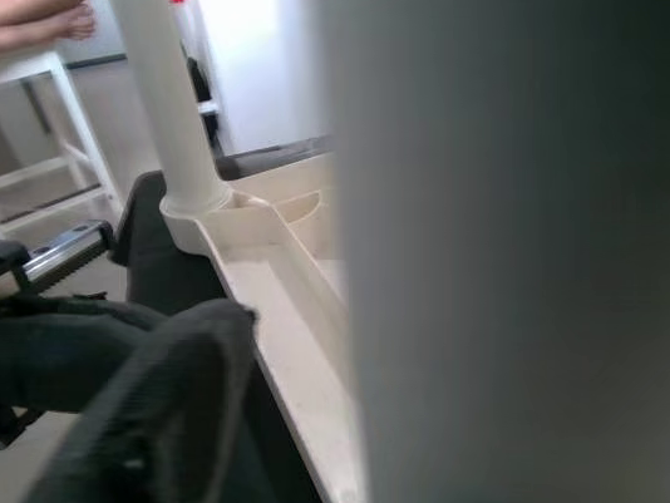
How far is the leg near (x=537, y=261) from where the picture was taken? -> Looks like 41 mm.
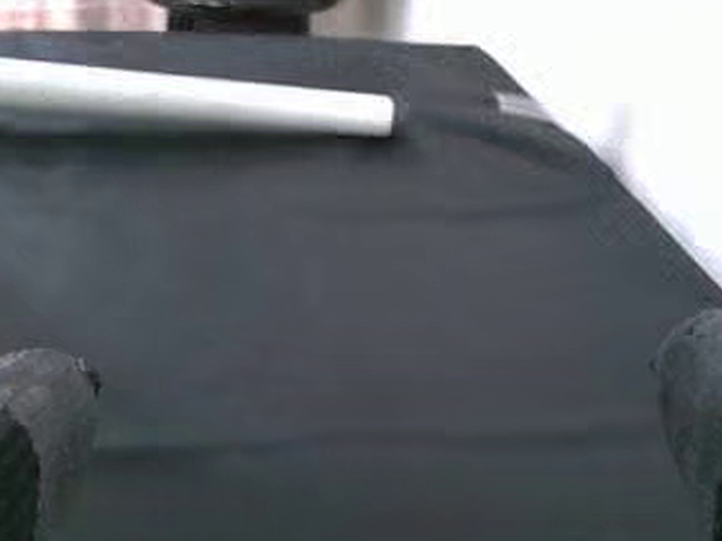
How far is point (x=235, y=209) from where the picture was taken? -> Looks like 535 mm.
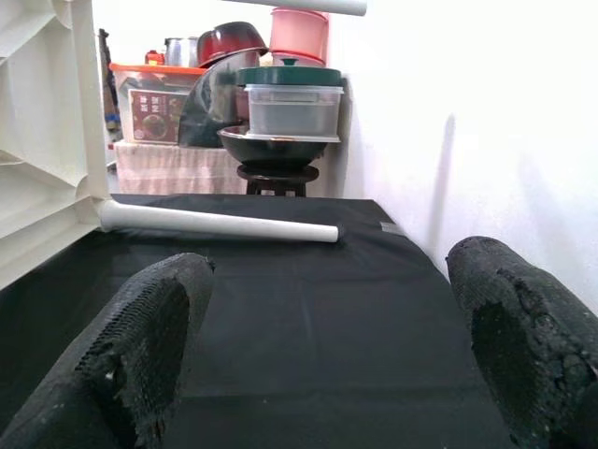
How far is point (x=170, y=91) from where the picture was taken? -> Looks like 1359 mm.
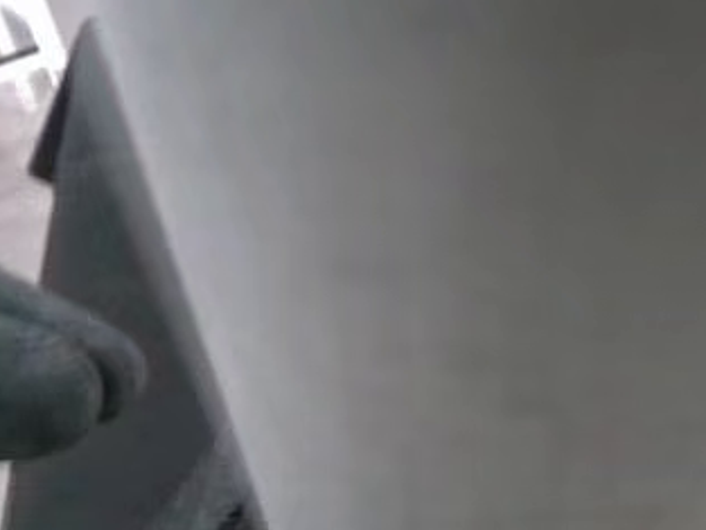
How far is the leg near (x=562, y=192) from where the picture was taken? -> Looks like 42 mm.
